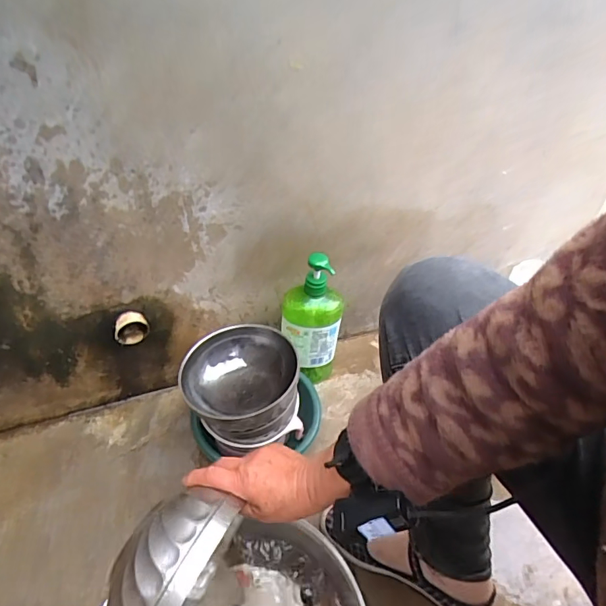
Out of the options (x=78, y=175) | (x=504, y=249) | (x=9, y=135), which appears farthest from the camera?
(x=504, y=249)

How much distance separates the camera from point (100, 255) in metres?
0.61

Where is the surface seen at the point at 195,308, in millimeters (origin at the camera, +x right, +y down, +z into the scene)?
(-172, 9, 731)

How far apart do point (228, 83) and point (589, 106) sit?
0.61 meters

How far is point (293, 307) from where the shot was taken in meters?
0.73

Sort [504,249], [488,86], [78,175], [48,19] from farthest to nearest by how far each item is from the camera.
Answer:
[504,249] > [488,86] > [78,175] > [48,19]

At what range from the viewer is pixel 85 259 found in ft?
1.98

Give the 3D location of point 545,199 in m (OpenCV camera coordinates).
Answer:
(0.458, -0.196, 0.859)

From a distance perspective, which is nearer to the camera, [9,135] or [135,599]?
[135,599]

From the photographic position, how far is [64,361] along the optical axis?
2.282 feet

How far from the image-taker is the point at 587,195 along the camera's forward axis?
2.898 ft

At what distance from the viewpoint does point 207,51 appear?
1.629 feet

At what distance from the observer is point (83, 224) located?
573 mm

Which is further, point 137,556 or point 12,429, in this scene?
point 12,429

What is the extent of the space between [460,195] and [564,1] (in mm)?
292

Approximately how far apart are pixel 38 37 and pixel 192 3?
0.15 metres

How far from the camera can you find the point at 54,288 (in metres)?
0.61

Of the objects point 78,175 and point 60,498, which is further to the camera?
point 60,498

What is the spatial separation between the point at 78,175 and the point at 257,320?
0.37 m

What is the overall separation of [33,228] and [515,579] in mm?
787

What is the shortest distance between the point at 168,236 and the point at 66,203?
0.13m

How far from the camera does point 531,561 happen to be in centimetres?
64.4

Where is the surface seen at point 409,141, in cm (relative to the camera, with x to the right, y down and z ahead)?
(16.1, -24.5, 69.0)
